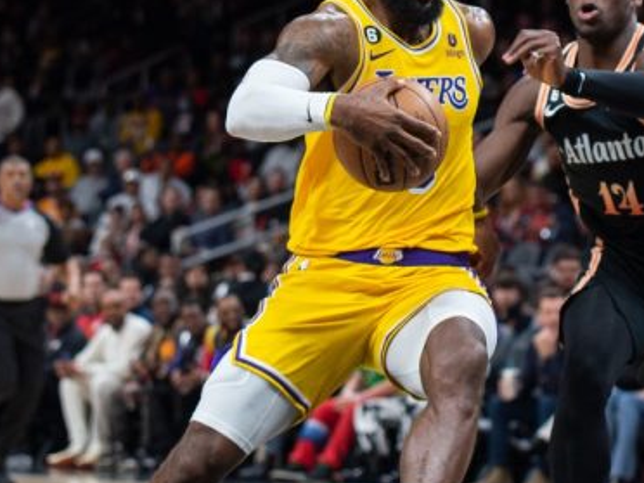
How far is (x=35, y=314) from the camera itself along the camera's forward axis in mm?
14250

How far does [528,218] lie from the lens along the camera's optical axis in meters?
16.8

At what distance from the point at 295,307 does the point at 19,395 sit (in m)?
8.79

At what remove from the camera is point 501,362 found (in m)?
14.2

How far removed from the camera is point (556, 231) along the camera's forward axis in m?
16.3

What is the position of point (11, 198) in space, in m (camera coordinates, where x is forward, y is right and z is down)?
(14.11, -2.02, -0.28)

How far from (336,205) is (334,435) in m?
9.47

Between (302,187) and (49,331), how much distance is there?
12782mm

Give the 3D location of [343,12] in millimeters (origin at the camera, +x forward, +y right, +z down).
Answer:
(5932, 60, -629)

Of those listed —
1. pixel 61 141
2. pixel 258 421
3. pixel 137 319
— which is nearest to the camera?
pixel 258 421

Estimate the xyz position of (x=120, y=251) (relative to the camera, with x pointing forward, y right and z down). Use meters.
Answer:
(20.40, -1.90, 0.10)

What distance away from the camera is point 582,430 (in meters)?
6.18

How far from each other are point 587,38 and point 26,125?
19.8 m

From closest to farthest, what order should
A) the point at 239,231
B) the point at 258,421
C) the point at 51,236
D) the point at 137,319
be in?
the point at 258,421, the point at 51,236, the point at 137,319, the point at 239,231

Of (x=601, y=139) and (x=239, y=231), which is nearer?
(x=601, y=139)

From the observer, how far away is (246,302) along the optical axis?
16.1m

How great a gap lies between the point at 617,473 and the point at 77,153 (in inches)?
495

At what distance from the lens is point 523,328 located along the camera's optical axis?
14.6 metres

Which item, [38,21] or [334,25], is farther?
[38,21]

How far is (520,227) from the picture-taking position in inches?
662

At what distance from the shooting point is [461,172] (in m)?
6.00

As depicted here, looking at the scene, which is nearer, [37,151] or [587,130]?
[587,130]

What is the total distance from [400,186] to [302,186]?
0.44 metres
